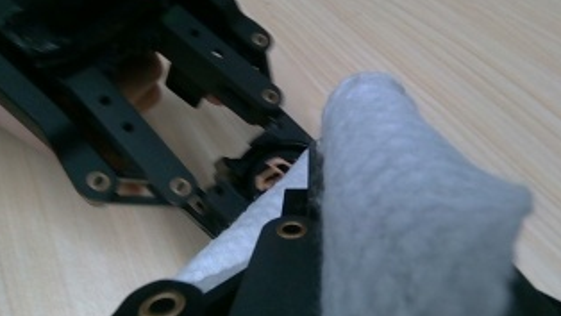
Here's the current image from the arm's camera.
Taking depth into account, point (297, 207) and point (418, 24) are 232 mm apart.
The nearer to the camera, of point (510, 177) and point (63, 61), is point (63, 61).
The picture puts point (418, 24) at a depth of 271 mm.
